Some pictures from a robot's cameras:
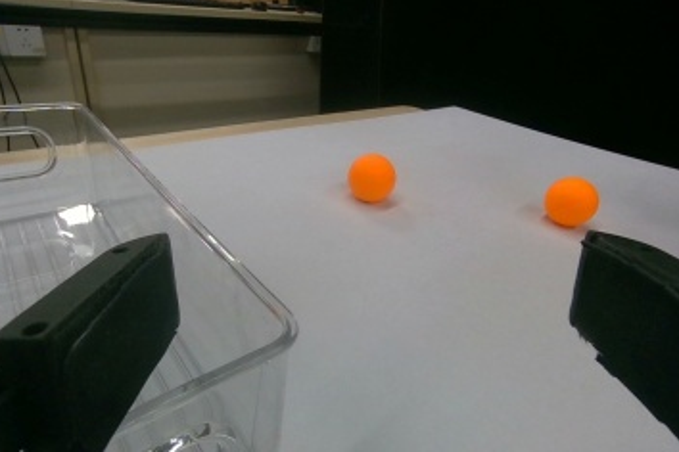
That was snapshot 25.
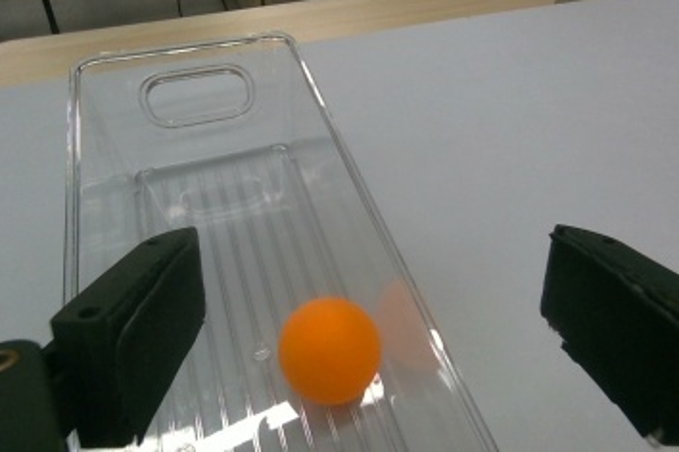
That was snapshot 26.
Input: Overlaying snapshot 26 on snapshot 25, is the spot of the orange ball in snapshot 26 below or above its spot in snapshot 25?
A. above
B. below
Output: B
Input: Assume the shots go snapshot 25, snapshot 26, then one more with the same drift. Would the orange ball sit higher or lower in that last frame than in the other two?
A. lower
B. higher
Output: A
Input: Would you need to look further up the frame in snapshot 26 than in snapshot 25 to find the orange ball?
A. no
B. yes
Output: A
